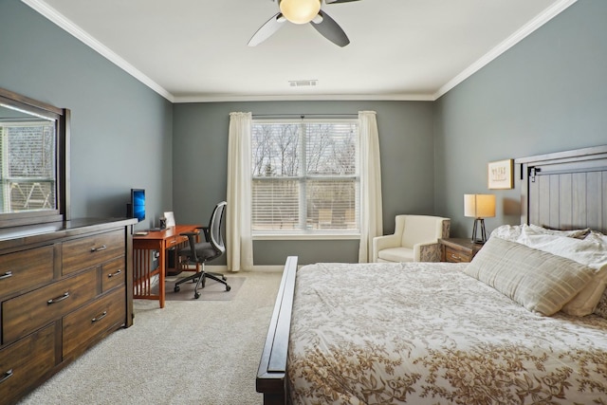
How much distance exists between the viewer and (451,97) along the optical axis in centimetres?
421

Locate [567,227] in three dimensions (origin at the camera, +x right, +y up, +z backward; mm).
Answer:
(2020, -189, -2307)

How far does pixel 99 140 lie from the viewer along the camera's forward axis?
311 cm

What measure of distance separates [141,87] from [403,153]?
3843 millimetres

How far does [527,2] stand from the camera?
7.92 feet

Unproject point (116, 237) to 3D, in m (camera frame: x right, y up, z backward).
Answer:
(-1.61, -0.30, -2.60)

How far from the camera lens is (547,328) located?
1384mm

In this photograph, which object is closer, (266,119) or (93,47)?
(93,47)

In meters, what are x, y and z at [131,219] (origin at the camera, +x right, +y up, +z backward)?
(-1.58, -0.16, -2.77)

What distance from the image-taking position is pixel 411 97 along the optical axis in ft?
15.4

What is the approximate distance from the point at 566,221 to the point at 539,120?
37.6 inches

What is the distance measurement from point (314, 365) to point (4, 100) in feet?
8.74

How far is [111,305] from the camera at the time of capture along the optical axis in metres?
2.56

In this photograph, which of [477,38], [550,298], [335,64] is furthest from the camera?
[335,64]

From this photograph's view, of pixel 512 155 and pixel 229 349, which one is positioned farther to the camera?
pixel 512 155

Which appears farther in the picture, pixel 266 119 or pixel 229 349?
pixel 266 119

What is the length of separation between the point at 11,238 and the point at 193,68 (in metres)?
2.73

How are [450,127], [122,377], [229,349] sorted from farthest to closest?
[450,127]
[229,349]
[122,377]

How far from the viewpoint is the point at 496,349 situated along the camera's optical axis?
3.94ft

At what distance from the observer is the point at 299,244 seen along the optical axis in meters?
4.79

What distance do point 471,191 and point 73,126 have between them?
439 cm

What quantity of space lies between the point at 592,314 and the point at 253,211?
4.02 metres

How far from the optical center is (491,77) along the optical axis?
334 cm
